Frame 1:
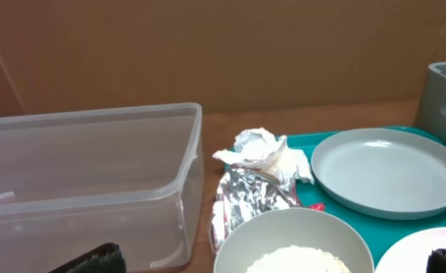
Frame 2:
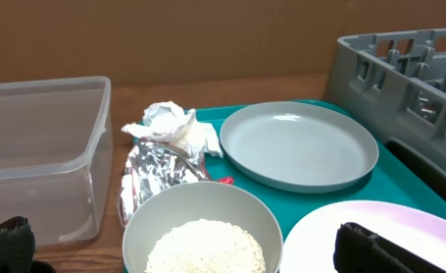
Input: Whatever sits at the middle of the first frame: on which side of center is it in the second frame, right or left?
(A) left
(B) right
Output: A
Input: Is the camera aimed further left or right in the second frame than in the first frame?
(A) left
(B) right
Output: B
